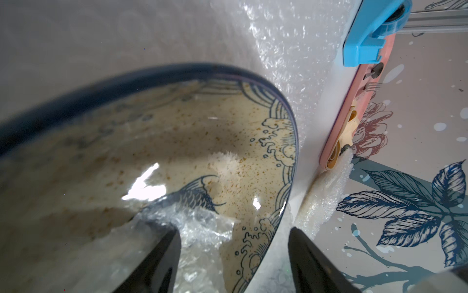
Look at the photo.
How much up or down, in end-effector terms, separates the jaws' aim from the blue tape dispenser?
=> Just 12.9 centimetres up.
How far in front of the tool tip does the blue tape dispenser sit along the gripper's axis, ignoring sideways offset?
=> About 18.9 centimetres along the axis.
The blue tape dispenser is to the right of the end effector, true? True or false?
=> true
